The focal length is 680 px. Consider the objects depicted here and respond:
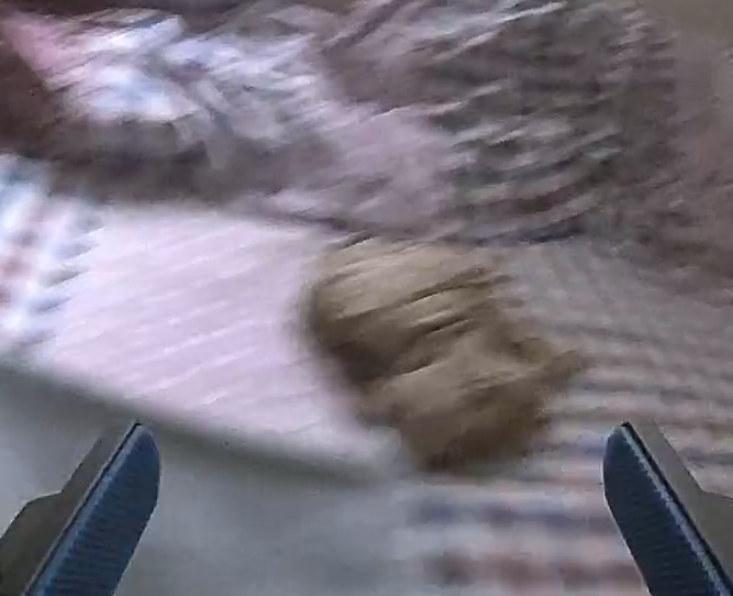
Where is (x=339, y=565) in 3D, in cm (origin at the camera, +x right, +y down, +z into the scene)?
(-1.8, 17.0, 40.5)

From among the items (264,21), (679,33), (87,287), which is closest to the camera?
(87,287)

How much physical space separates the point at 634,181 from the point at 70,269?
2.911 feet

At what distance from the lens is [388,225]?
82.1cm

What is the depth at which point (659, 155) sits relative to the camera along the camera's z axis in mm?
1154

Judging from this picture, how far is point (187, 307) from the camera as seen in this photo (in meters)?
0.596

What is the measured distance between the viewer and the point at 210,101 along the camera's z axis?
30.55 inches

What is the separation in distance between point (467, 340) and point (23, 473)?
387 mm

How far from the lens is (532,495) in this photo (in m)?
0.518

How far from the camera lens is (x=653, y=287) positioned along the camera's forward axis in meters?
0.941

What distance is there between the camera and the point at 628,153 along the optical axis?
1075 millimetres

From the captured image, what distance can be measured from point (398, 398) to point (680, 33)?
1.153 metres

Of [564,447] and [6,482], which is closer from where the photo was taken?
[6,482]

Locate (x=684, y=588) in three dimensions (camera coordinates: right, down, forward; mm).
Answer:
(44, 41, 81)

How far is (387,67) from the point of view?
0.940 meters

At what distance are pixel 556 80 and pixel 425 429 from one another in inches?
30.65

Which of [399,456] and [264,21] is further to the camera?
[264,21]
